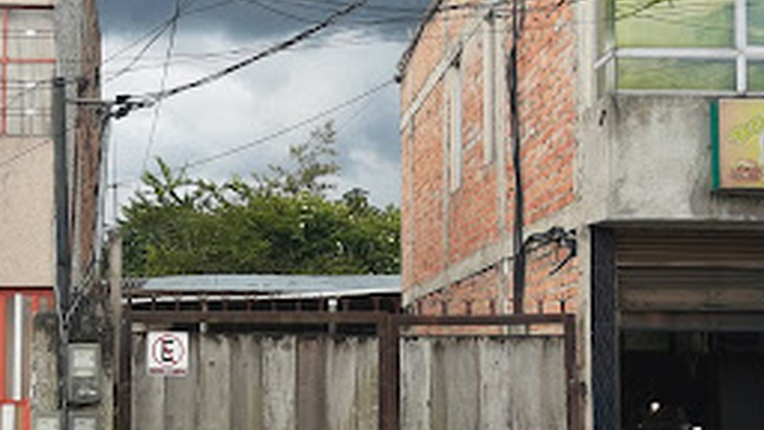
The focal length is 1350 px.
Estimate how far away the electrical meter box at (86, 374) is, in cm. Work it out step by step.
Edges: (84, 342), (83, 407)
Real size ≈ 39.4 cm
Size in pixels = √((84 - 83)² + (407 - 342)²) = 65 px
Distance = focal length · real size / size in pixels = 1350 · 39.4 / 65 = 818.3 cm
